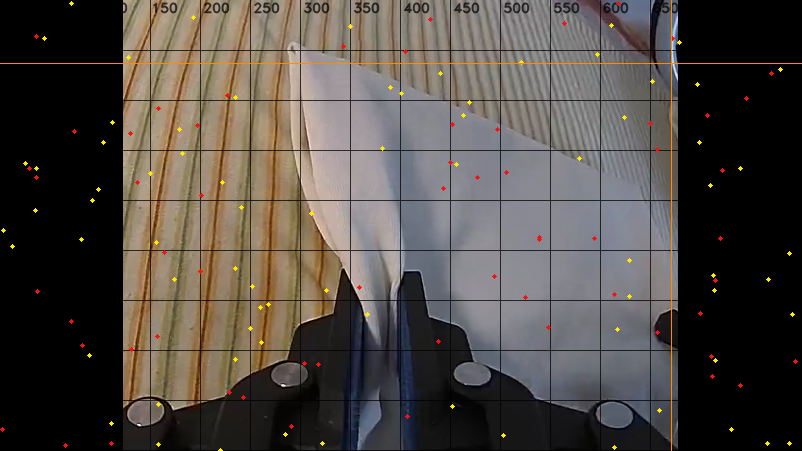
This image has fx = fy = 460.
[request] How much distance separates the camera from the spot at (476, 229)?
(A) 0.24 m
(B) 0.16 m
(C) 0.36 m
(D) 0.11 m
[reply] B
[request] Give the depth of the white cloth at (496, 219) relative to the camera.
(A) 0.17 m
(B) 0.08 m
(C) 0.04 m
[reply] A
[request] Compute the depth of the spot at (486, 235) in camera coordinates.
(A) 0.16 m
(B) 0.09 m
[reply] A
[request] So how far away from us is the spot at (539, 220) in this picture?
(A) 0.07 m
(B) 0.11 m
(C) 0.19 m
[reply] C
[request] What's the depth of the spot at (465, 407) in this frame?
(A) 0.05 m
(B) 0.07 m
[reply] B
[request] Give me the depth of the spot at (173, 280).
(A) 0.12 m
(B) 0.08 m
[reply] A
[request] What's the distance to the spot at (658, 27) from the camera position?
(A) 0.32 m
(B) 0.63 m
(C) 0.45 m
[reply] C
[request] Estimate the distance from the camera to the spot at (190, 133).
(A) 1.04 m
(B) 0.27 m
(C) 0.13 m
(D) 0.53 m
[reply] C
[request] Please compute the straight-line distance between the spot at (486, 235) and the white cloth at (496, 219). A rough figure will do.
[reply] 0.01 m
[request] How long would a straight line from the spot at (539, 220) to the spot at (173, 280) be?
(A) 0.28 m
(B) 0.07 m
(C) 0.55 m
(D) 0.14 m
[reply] D
